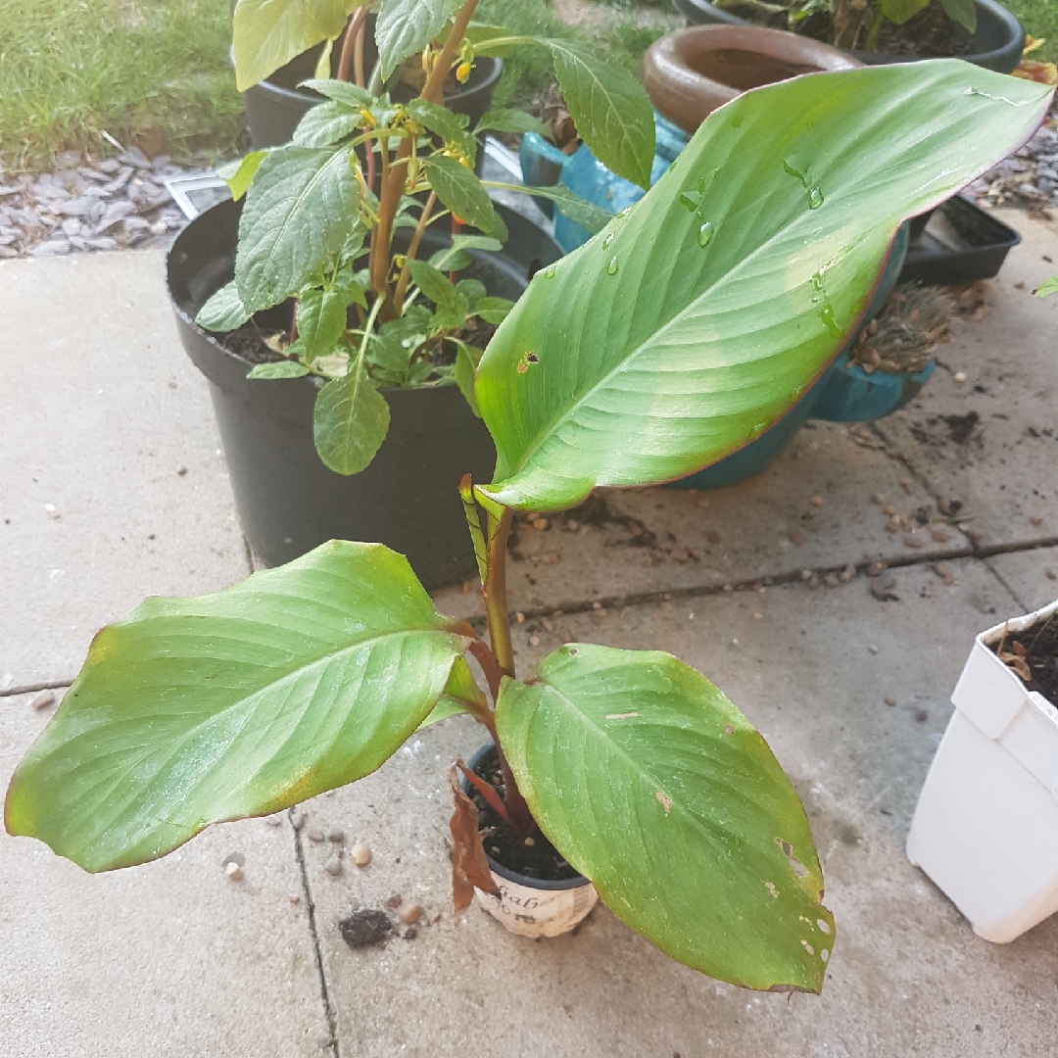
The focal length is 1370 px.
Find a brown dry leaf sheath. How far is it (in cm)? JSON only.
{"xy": [466, 849], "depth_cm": 89.5}
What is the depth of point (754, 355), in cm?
71.8
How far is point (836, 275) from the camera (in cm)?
69.4
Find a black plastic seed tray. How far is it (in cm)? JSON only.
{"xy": [957, 246], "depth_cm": 175.7}
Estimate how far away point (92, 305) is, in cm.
151.9
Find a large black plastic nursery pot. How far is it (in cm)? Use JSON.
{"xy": [287, 406], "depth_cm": 105.7}
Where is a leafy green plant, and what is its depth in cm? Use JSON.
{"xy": [560, 431], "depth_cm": 77.4}
